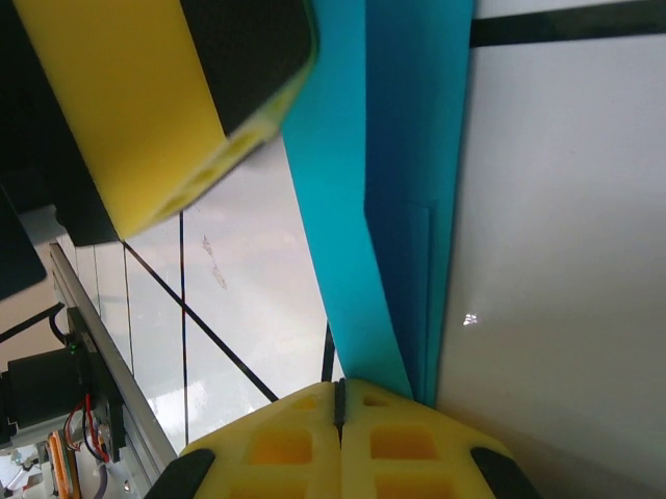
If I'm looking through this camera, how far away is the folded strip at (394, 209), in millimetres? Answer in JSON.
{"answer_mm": 72}

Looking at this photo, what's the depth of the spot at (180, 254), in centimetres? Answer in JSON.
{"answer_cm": 17.9}

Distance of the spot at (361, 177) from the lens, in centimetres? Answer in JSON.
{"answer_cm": 7.2}

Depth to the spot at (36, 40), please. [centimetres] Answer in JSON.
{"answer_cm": 7.7}

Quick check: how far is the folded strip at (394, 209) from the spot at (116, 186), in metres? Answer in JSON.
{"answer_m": 0.059}

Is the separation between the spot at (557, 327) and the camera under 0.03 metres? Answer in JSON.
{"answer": false}

